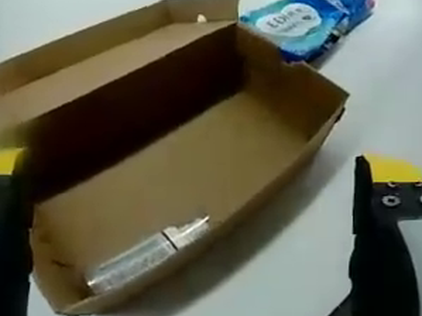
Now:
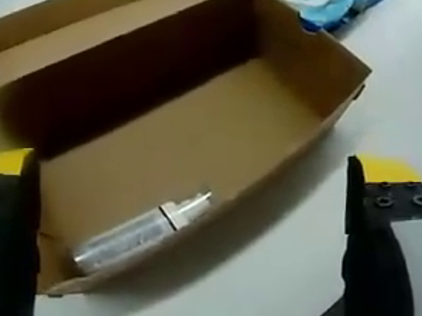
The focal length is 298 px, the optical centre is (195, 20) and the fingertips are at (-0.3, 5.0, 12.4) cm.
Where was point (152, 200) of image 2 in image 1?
[155, 226]
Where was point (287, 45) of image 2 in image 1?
[269, 78]
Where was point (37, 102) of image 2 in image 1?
[42, 142]
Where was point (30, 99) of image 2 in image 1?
[35, 140]
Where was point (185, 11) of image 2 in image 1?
[173, 53]
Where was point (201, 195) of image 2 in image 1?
[199, 219]
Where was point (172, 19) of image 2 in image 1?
[162, 60]
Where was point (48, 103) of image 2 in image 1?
[53, 143]
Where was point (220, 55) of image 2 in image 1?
[209, 90]
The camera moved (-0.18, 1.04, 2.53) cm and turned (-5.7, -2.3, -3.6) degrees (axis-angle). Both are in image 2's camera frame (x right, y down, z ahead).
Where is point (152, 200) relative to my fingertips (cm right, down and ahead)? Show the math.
Match in image 1: (155, 226)
Lens distortion: too large to triangulate
Depth ≈ 21.5 cm
Right of the camera ≈ -3.6 cm
Down from the camera ≈ 15.1 cm
Offset = (right, down, depth) − fingertips = (-3.6, 15.1, 21.5) − (-0.3, 5.0, 12.4) = (-3.3, 10.1, 9.1) cm
Between the fingers? no
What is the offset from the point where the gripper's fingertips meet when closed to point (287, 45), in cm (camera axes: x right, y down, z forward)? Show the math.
Match in image 1: (269, 78)
Lens distortion: small
Without the rotation = (269, 78) rotated by (5.7, 2.3, 3.6) degrees = (278, 53)
Disparity in x = 278 − 287 = -9 px, too small to triangulate
Depth ≈ 29.7 cm
Right of the camera ≈ 9.5 cm
Down from the camera ≈ 2.6 cm
Offset = (right, down, depth) − fingertips = (9.5, 2.6, 29.7) − (-0.3, 5.0, 12.4) = (9.8, -2.4, 17.3) cm
Between the fingers? no
